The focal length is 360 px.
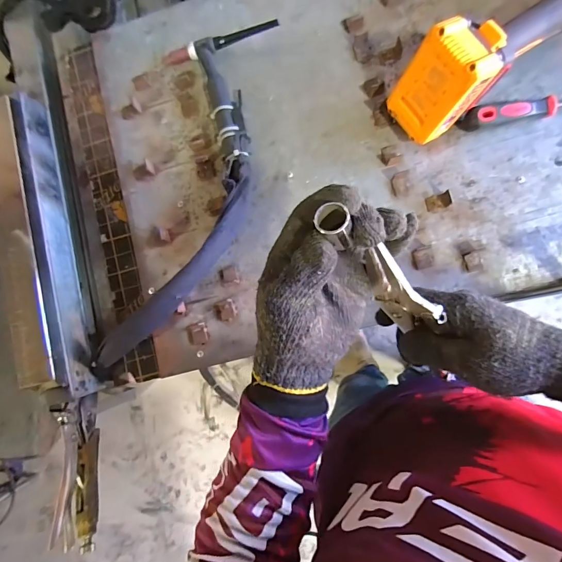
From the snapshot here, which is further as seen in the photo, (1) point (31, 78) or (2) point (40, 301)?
(1) point (31, 78)

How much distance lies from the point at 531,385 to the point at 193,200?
43.7cm

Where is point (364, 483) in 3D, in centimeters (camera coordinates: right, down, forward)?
(7.2, 17.6, 31.4)

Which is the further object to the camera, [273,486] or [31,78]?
[31,78]

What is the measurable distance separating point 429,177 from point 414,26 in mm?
209

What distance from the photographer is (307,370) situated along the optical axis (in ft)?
0.931

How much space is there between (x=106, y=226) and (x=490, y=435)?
1.710ft

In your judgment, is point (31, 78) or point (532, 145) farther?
point (31, 78)

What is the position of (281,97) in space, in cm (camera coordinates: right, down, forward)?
(0.0, -25.5, 50.1)

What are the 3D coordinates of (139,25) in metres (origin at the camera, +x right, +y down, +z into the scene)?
(-0.213, -0.385, 0.544)

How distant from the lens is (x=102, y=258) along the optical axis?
20.85 inches

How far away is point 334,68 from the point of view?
494mm

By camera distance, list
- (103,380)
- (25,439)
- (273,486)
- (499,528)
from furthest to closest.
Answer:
(25,439)
(103,380)
(273,486)
(499,528)

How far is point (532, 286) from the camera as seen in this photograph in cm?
44.2

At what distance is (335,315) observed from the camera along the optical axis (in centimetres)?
28.1

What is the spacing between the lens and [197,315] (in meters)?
0.494

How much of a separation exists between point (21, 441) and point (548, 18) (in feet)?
4.442

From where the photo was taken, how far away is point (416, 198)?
46.9 centimetres

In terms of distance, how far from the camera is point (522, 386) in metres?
0.273

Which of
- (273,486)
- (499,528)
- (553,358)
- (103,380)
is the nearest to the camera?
(499,528)

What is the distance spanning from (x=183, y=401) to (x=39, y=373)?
86.0 centimetres

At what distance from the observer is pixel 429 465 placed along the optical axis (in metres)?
0.283

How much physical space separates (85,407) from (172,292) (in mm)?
227
